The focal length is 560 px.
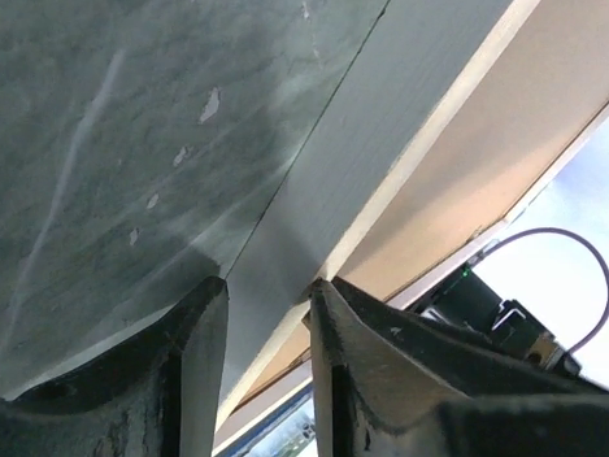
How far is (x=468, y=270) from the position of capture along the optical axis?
642 mm

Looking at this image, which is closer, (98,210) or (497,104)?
(98,210)

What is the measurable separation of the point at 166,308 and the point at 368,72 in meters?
0.077

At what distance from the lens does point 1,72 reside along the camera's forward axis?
60 millimetres

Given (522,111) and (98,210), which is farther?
(522,111)

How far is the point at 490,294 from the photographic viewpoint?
0.634 metres

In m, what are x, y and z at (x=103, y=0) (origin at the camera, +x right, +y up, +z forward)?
(-0.023, 0.026, 0.063)

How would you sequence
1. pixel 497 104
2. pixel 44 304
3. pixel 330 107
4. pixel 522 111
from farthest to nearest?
pixel 522 111 → pixel 497 104 → pixel 330 107 → pixel 44 304

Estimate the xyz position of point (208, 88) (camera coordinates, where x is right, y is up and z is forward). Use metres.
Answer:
(-0.015, 0.022, 0.089)

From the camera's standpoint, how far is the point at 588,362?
876 mm

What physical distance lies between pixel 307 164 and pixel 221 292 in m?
0.036

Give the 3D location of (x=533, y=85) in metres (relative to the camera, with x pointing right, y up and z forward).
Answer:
(0.102, 0.064, 0.252)

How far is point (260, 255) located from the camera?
0.146m

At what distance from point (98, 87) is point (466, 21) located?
0.219ft

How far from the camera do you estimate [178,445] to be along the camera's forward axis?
8.8cm

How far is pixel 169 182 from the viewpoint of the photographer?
10.1 centimetres

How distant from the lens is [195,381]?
4.00 inches

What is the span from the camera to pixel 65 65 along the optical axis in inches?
2.57

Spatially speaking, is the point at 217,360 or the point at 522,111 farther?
the point at 522,111

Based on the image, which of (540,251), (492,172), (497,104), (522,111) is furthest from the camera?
(540,251)

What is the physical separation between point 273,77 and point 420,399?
2.35 inches

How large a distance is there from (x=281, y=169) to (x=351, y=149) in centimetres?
1.8

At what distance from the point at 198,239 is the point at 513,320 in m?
0.548
